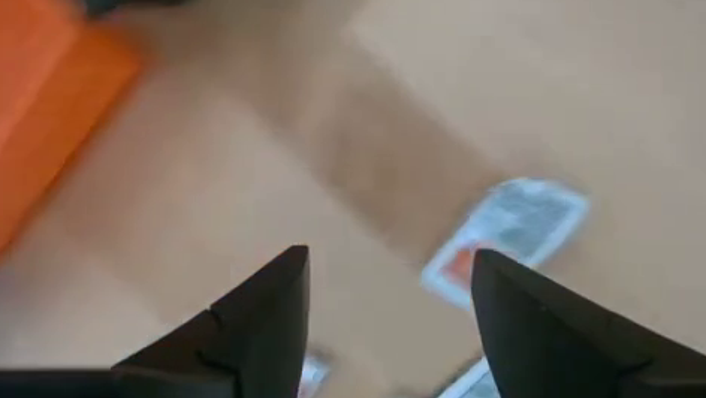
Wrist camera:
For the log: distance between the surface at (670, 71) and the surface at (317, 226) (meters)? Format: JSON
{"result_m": 0.133}
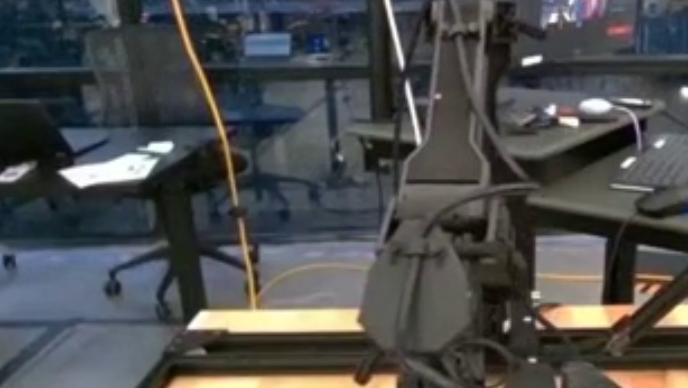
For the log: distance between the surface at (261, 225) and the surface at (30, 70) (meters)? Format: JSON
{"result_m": 1.339}
